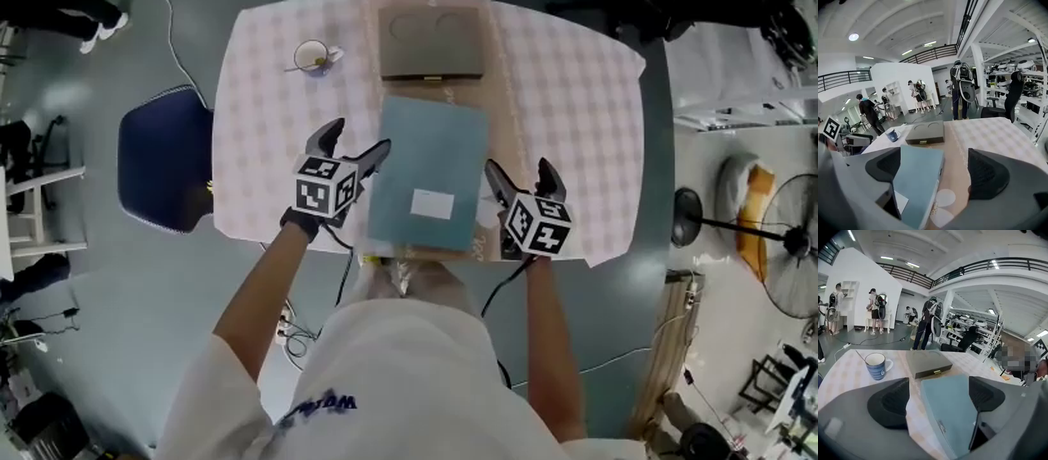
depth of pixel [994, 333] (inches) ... 42.1
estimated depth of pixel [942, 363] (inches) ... 14.5
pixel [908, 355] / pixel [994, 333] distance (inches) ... 63.3
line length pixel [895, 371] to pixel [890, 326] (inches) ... 108.0
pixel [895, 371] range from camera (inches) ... 11.3
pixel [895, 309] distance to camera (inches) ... 88.3
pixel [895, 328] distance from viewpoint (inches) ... 110.8
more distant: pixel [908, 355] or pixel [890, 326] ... pixel [890, 326]
